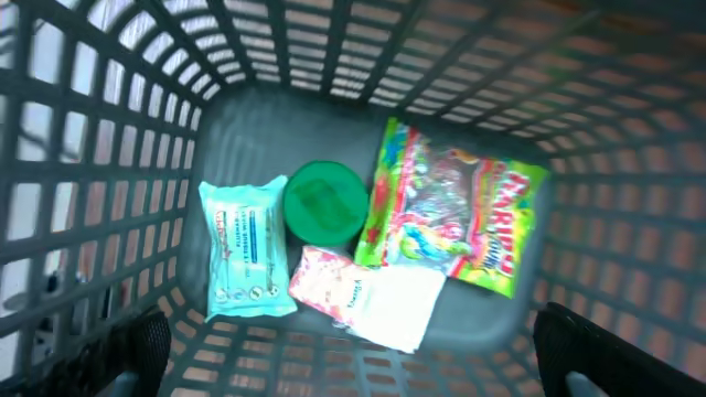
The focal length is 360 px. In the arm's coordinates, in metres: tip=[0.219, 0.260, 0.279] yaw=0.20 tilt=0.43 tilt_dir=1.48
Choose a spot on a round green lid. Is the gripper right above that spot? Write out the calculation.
Round green lid: at (325, 204)
Spot straight below the gripper: (322, 231)
Offset right in the picture ≈ 0.003 m
Offset up in the picture ≈ 0.021 m
Picture right, in the arm's axes = (cos(yaw), sin(yaw)) = (cos(0.20), sin(0.20)) = (0.980, 0.199)
Picture up, in the arm's axes = (-sin(yaw), cos(yaw)) = (-0.199, 0.980)
Move = offset right × picture right + offset up × picture up = 0.003 × (0.980, 0.199) + 0.021 × (-0.199, 0.980) = (-0.001, 0.021) m
Goal = tip + move = (0.219, 0.260) + (-0.001, 0.021) = (0.218, 0.281) m
Distance to move = √((-0.001)² + 0.021²) = 0.021 m
Lined up (within 0.02 m)? 0.021 ≥ 0.02, so no
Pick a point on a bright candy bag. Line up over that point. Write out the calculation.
Bright candy bag: at (458, 210)
Spot straight below the gripper: (322, 231)
Offset right in the picture ≈ 0.127 m
Offset up in the picture ≈ 0.014 m
Picture right, in the arm's axes = (cos(yaw), sin(yaw)) = (cos(0.20), sin(0.20)) = (0.980, 0.199)
Picture up, in the arm's axes = (-sin(yaw), cos(yaw)) = (-0.199, 0.980)
Move = offset right × picture right + offset up × picture up = 0.127 × (0.980, 0.199) + 0.014 × (-0.199, 0.980) = (0.122, 0.039) m
Goal = tip + move = (0.219, 0.260) + (0.122, 0.039) = (0.341, 0.299) m
Distance to move = √(0.122² + 0.039²) = 0.128 m
Lined up already (within 0.02 m)? 0.128 ≥ 0.02, so no
